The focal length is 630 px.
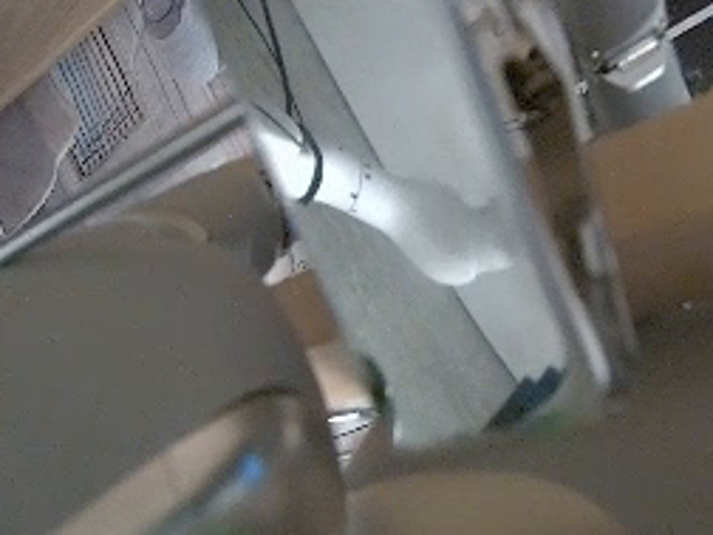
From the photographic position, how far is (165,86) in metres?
0.662

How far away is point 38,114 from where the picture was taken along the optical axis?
30.82 inches

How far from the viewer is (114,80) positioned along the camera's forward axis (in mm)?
701

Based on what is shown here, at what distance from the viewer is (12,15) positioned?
594mm
